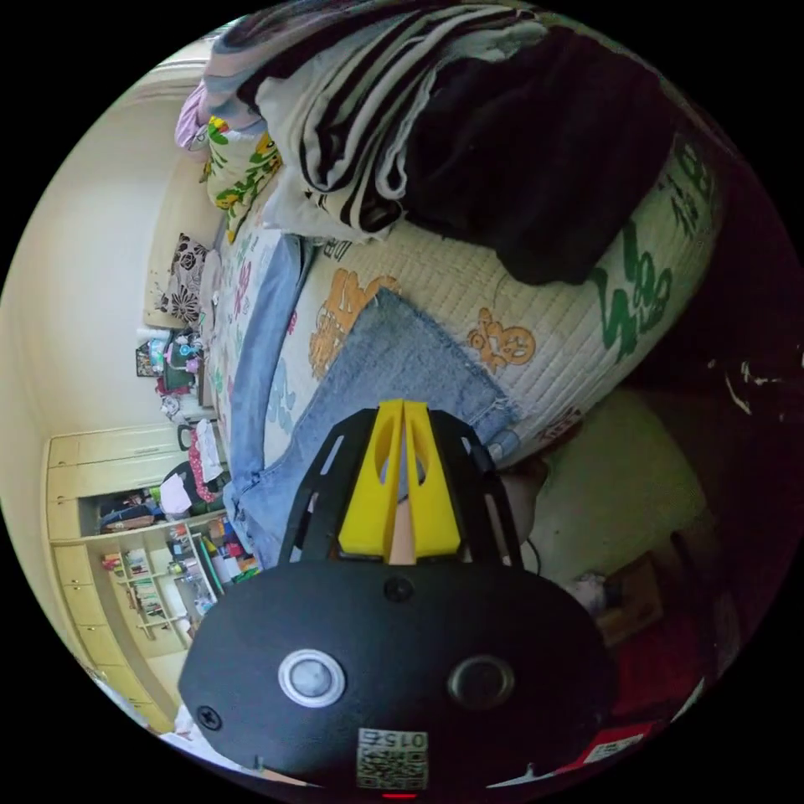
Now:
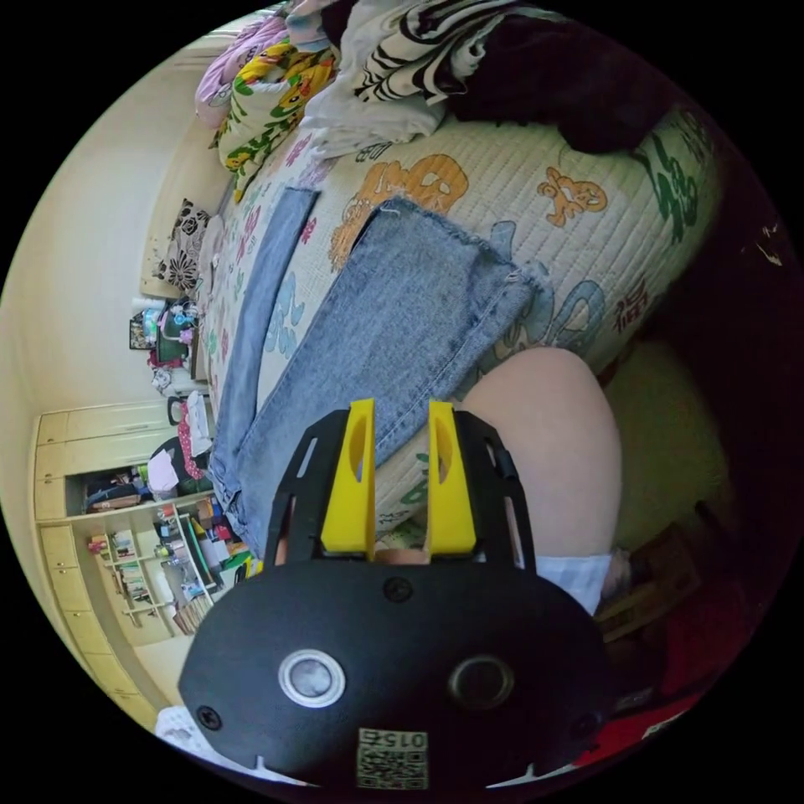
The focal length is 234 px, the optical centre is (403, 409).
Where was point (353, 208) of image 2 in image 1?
[324, 319]
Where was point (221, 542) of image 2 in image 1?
[232, 558]
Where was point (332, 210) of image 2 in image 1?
[308, 310]
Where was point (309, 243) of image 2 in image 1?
[293, 336]
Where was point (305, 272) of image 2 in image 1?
[293, 365]
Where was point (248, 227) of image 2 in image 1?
[241, 281]
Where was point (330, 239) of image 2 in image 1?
[308, 344]
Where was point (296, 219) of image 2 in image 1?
[281, 305]
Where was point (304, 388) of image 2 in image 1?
[302, 462]
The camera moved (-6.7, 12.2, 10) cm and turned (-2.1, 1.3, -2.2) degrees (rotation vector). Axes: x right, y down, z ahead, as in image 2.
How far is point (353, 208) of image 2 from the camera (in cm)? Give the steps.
Match in image 1: (324, 319)
Lens distortion: too large to triangulate
Estimated depth: about 27.0 cm
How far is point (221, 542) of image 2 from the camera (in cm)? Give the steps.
Match in image 1: (232, 558)
Lens distortion: too large to triangulate
Estimated depth: about 218.4 cm
